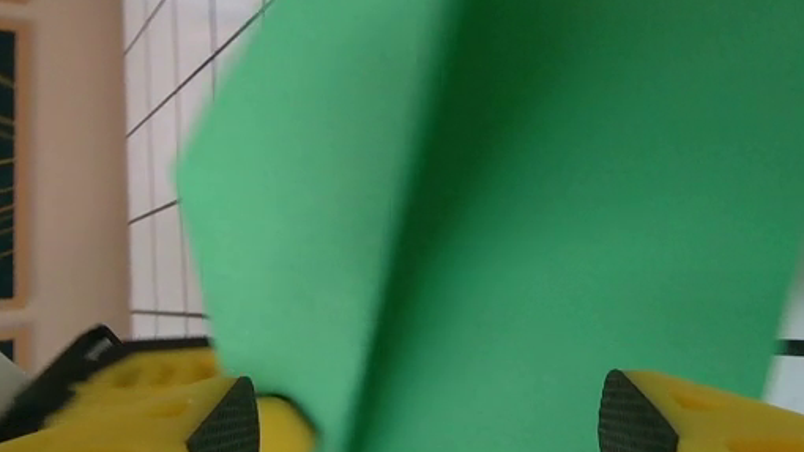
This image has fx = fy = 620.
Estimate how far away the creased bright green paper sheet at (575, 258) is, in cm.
13.8
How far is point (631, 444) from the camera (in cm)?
8.1
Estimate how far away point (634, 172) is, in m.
0.140
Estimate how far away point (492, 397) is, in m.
0.144
